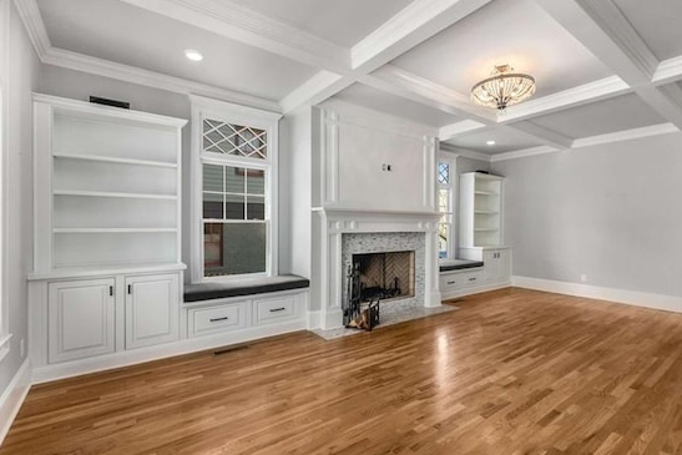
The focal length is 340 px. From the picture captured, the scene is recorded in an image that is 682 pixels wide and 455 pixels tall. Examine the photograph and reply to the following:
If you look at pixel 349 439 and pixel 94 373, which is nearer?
pixel 349 439

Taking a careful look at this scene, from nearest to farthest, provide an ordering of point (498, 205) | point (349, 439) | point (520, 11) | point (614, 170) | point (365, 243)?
point (349, 439) < point (520, 11) < point (365, 243) < point (614, 170) < point (498, 205)

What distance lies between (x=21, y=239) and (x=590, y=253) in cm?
746

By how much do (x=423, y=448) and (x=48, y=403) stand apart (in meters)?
2.64

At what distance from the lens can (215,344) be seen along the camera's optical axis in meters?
3.56

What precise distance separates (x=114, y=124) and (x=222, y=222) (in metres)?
1.40

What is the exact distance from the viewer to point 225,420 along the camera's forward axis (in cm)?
223

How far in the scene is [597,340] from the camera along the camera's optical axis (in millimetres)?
3571

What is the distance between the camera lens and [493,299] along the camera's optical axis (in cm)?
559

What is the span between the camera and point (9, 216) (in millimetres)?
2302

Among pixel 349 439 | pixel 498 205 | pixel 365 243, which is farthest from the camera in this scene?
pixel 498 205

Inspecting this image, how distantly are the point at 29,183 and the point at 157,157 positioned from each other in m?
1.05

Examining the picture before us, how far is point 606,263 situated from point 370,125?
15.4ft

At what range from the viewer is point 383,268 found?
5.20m

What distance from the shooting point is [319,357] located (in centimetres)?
328

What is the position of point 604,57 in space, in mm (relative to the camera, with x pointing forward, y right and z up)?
(2731, 2209, 1418)

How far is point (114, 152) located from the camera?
338cm

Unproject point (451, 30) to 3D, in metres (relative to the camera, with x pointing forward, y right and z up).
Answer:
(2.66, 0.89, 1.57)

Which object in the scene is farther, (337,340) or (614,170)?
(614,170)

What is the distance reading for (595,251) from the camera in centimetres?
566

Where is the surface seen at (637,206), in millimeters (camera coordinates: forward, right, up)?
(5189, 4790, 339)

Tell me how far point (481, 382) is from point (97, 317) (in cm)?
329

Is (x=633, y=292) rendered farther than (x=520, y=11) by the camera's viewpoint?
Yes
